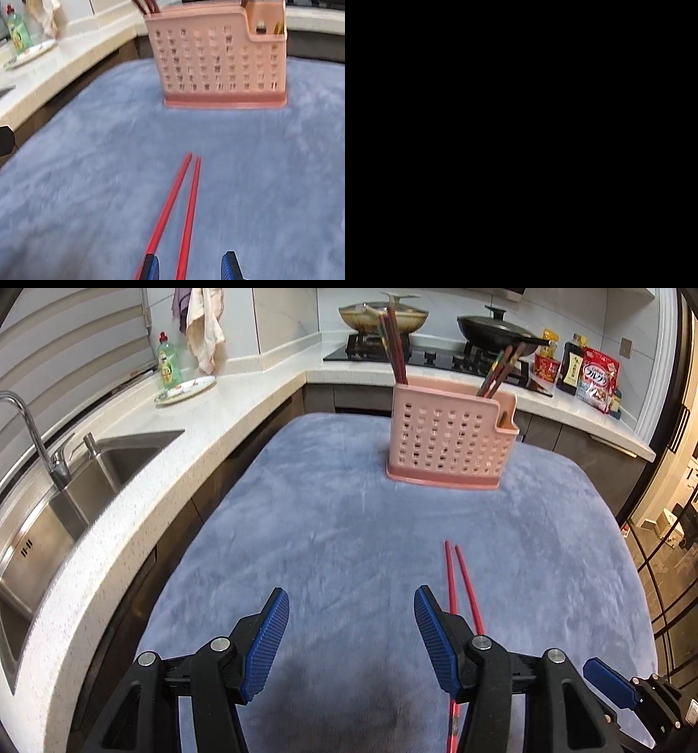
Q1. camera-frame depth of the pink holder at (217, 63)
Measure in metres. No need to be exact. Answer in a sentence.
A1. It's roughly 0.37 metres from the lens.

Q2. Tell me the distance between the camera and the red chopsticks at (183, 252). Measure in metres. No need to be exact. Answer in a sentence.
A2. I'd estimate 0.23 metres.

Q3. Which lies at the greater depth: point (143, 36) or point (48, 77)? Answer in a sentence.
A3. Point (143, 36) is deeper.

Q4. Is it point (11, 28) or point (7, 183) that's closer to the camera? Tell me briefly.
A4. Should be point (7, 183).

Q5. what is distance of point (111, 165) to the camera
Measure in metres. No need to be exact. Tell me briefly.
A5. About 0.35 metres from the camera.

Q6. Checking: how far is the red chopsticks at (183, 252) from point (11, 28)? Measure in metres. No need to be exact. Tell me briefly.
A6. Around 1.10 metres.

